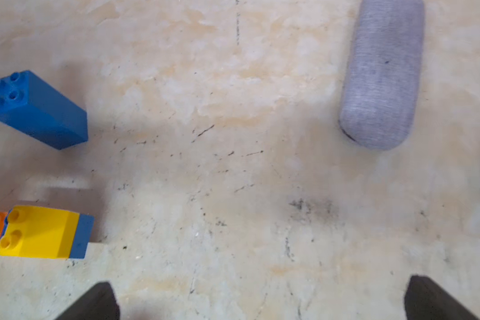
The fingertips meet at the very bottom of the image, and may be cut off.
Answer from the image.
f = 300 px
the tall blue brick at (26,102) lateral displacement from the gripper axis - Left 18.9 centimeters.
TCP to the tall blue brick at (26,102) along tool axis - 16.3 centimeters.
